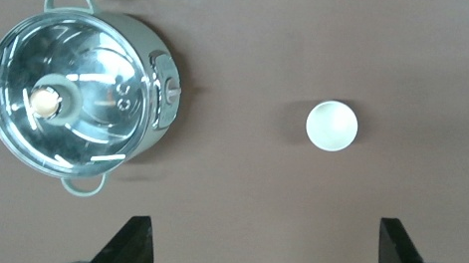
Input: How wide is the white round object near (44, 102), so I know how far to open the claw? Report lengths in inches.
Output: 1.6 inches.
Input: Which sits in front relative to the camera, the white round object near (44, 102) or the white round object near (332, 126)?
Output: The white round object near (44, 102).
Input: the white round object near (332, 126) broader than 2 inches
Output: Yes.
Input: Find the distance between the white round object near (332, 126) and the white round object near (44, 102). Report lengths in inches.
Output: 15.4 inches.
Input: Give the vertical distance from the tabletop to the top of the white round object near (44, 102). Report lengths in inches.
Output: 7.5 inches.
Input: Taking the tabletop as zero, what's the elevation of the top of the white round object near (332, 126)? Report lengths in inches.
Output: 3.4 inches.
